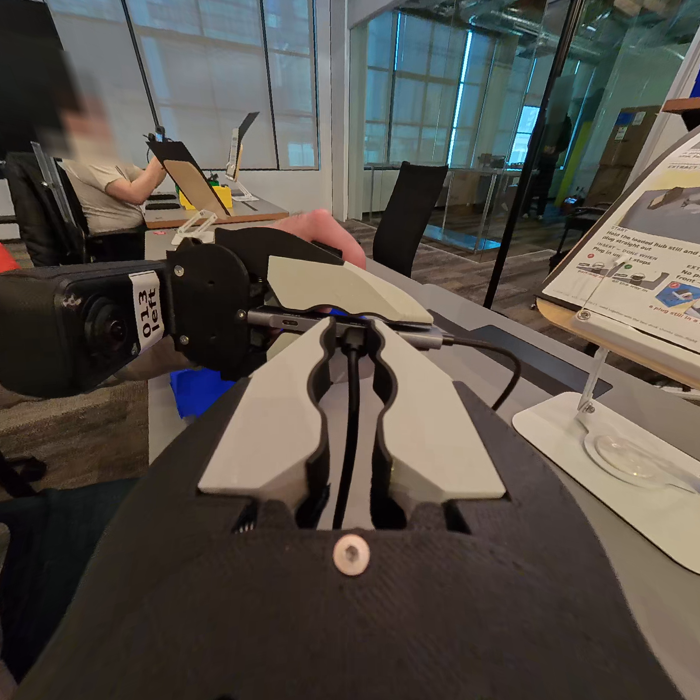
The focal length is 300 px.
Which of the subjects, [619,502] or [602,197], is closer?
[619,502]

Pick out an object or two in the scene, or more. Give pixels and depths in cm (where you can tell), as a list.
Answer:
- counter (623,561): 28.7 cm
- USB-C cable (350,418)

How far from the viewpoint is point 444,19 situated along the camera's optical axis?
4.368 meters

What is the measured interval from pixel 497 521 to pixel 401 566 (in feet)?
0.075

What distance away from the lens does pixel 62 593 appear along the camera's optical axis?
28.3 cm

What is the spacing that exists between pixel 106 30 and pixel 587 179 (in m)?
6.380

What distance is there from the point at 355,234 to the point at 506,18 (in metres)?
3.727

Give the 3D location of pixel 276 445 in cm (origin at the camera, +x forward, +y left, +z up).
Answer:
(7.3, 1.8, -2.3)

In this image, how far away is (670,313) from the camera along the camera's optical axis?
0.299 metres

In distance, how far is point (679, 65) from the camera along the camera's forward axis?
8.921 ft

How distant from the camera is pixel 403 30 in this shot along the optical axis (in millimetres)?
4386

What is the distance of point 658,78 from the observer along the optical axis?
2.791 metres

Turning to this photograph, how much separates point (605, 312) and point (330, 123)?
223.23 inches

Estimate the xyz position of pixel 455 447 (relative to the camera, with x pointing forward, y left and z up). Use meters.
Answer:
(0.073, -0.026, -0.024)

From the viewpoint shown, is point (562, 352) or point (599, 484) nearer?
point (599, 484)

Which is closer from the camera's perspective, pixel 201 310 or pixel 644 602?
pixel 201 310

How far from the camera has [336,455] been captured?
0.384m

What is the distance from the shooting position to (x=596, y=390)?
0.502m
